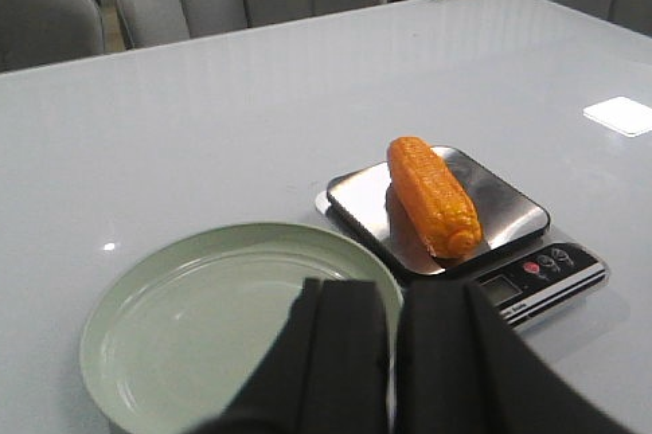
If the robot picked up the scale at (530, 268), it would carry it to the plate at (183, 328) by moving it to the left in the frame.
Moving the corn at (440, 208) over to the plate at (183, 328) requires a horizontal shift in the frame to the left.
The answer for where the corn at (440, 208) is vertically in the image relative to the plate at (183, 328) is up.
